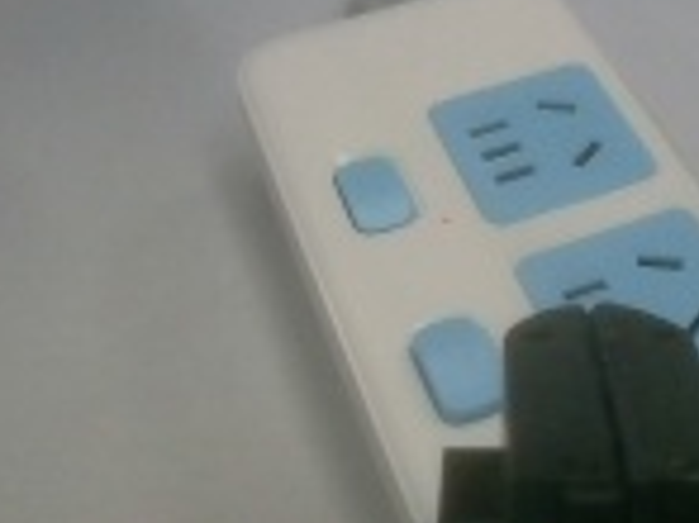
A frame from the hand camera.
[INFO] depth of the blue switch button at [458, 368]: 16.2 centimetres
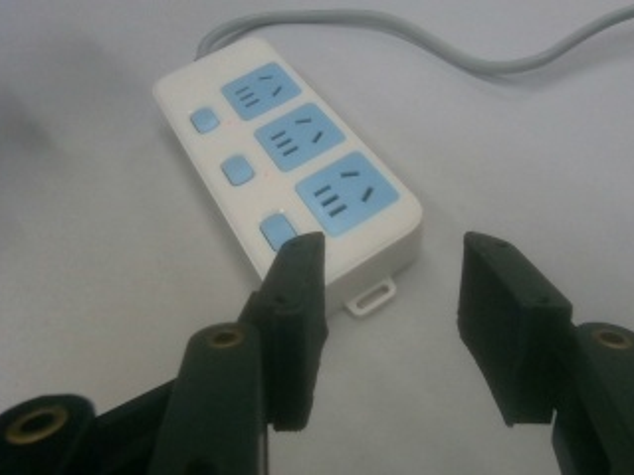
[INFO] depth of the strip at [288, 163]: 19.7 centimetres
